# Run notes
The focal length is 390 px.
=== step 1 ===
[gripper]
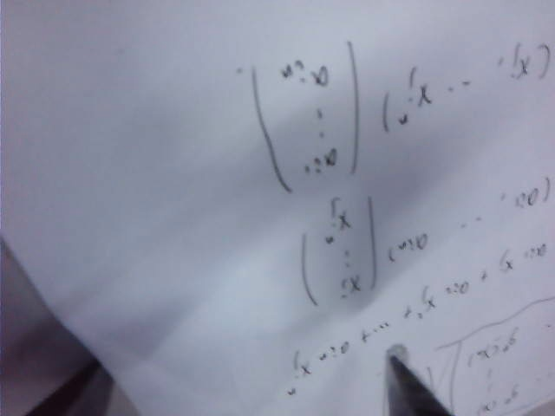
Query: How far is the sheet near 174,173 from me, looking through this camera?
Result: The distance from the camera to the sheet near 174,173 is 81 mm.
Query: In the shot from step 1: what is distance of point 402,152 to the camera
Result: Measured from the camera, point 402,152 is 96 mm away.
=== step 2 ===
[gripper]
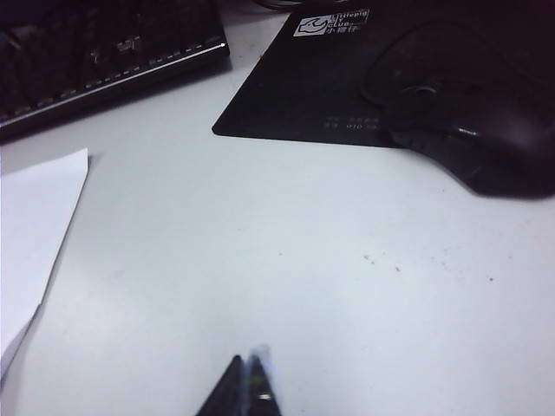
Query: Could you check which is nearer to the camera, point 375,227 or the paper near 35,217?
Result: Out of point 375,227 and the paper near 35,217, closest to the camera is point 375,227.
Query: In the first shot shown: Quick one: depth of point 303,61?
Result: As far as I can tell, point 303,61 is 78 mm from the camera.
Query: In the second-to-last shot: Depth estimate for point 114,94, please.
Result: Relative to the camera, point 114,94 sits at a depth of 71 mm.
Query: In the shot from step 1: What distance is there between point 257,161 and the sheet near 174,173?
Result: Between point 257,161 and the sheet near 174,173, the distance is 18 mm.
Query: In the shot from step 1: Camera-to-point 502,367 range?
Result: Along the camera's viewing axis, point 502,367 is 157 mm out.
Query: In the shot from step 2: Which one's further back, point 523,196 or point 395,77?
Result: Between point 523,196 and point 395,77, the more distant from the lens is point 395,77.
